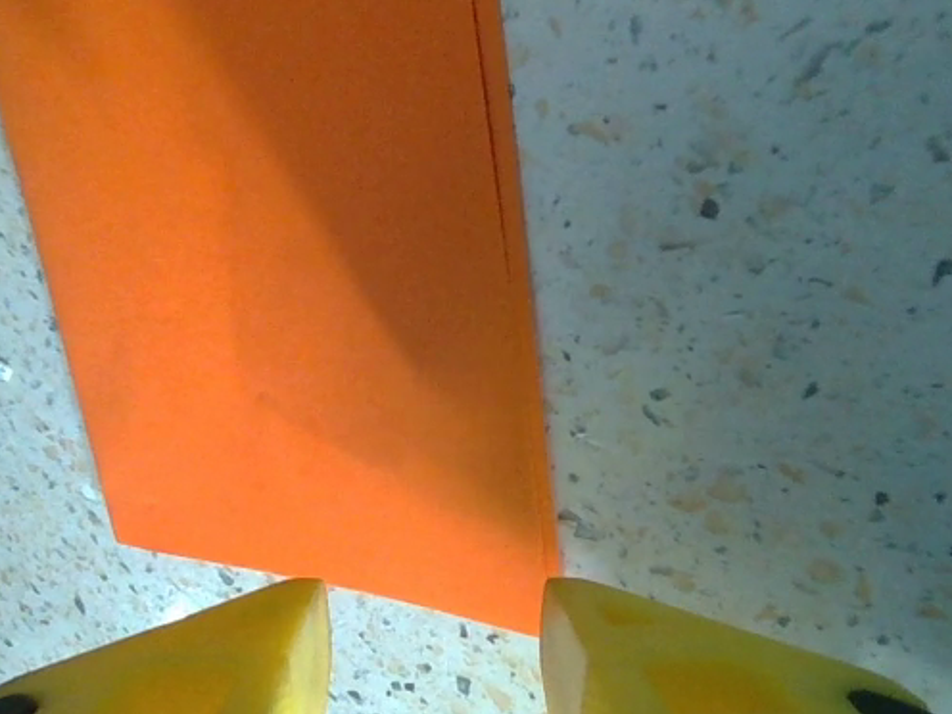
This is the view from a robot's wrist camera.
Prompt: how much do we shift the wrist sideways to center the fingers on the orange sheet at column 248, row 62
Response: Left 2.6 centimetres.

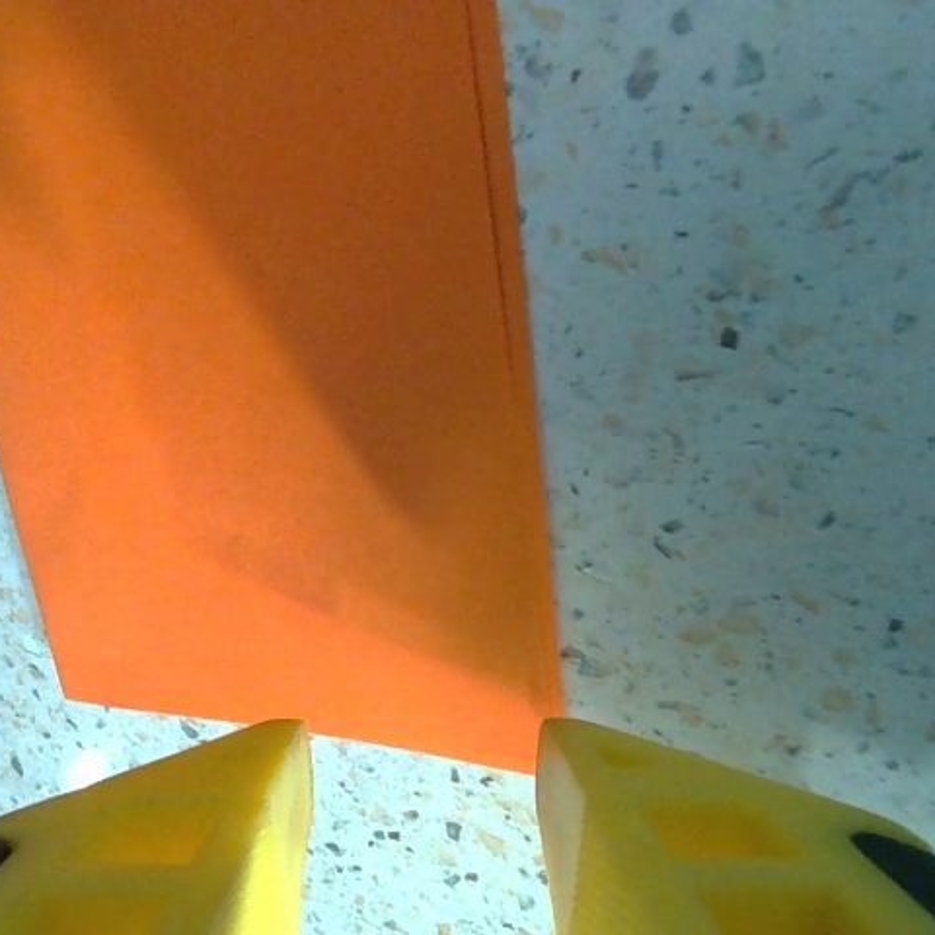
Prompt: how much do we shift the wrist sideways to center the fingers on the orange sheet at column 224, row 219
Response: Left 2.7 centimetres.

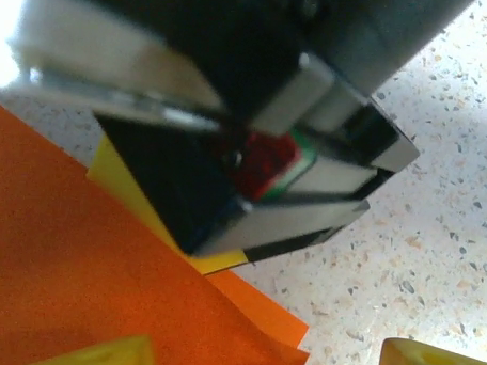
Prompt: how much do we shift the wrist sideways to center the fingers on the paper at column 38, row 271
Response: Left 6.4 centimetres.

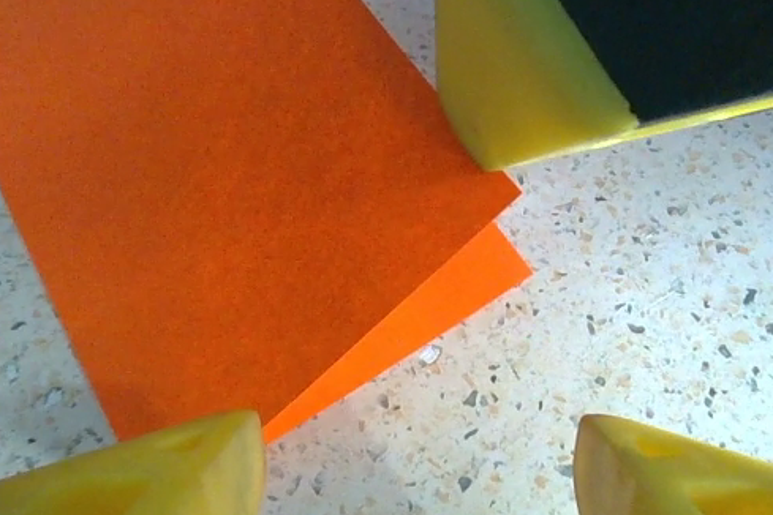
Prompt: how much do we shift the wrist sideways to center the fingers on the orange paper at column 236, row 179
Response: Left 3.5 centimetres.

